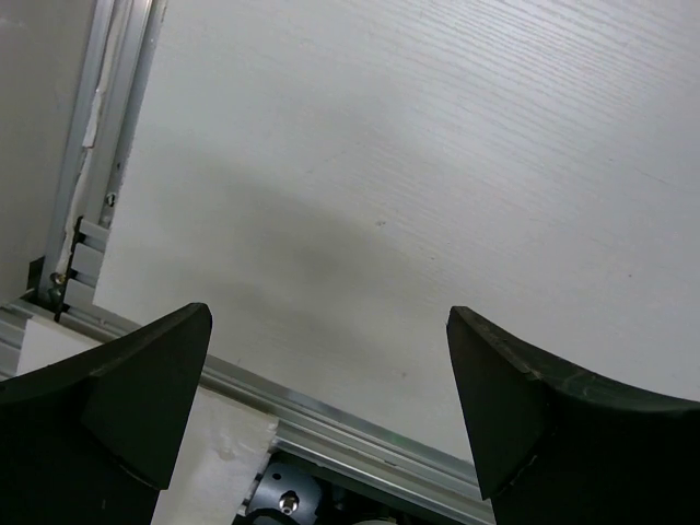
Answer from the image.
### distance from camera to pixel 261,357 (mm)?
~292 mm.

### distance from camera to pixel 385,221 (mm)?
~254 mm.

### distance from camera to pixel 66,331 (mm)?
~293 mm.

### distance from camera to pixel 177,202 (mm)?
~263 mm.

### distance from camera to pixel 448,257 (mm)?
~257 mm.

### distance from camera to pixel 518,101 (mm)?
~225 mm.

